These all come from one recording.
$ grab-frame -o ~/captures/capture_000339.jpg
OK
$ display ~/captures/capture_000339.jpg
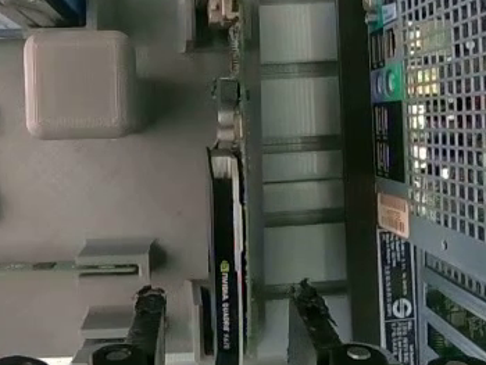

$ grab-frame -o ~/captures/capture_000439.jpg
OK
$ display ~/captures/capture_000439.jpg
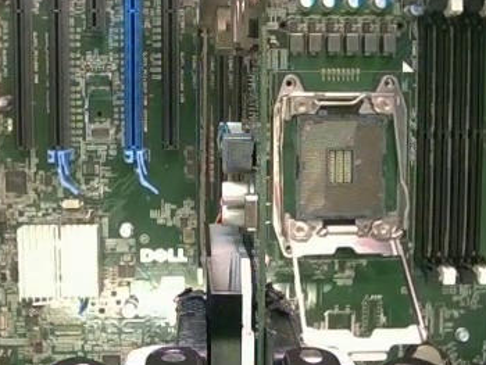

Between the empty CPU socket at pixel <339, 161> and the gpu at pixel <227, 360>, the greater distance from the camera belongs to the empty CPU socket.
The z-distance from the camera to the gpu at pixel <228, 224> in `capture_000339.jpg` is 21.3 cm.
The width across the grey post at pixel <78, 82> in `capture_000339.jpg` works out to 3.0 cm.
